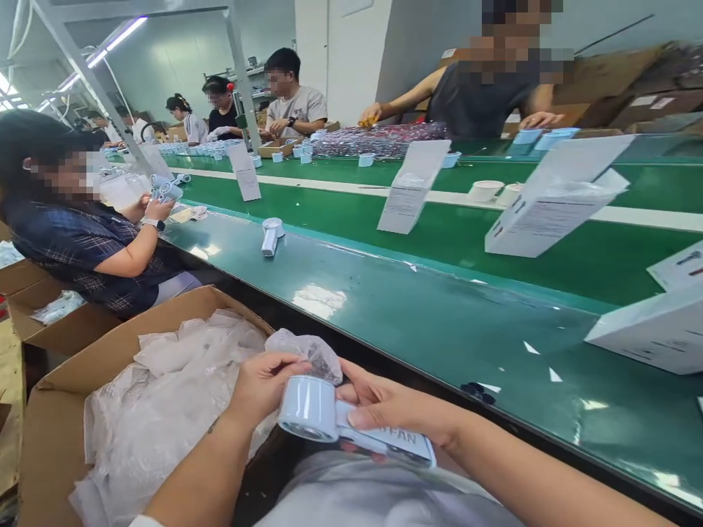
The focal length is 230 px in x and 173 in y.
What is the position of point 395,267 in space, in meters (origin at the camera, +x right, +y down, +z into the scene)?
(0.085, 0.012, 0.598)

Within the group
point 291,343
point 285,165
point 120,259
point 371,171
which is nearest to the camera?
point 291,343

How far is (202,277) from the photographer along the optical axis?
2.603ft

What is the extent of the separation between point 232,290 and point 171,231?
55.3 cm

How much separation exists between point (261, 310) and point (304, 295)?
0.810m

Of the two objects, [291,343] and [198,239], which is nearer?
[291,343]

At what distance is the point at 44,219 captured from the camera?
0.300 meters

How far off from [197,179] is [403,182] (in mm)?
1101

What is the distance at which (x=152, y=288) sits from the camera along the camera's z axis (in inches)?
25.54

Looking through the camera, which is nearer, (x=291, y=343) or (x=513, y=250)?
(x=291, y=343)

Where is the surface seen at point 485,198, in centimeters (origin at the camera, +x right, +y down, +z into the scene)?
(31.6, -22.7, 83.7)

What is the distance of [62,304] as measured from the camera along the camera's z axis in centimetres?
81.0

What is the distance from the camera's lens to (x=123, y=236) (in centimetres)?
49.5

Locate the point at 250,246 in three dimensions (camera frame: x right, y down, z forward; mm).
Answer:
(-292, -72, 678)

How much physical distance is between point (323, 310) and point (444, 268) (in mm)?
281

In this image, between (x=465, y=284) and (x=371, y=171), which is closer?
(x=465, y=284)

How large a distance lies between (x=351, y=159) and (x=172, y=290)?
44.08 inches

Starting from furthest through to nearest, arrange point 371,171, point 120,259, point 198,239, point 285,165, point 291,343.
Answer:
point 285,165
point 371,171
point 198,239
point 120,259
point 291,343

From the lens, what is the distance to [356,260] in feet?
2.024

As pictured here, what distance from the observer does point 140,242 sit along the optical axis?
20.57 inches

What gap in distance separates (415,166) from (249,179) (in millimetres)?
535

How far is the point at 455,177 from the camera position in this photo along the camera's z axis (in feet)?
3.501

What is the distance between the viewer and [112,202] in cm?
81.7
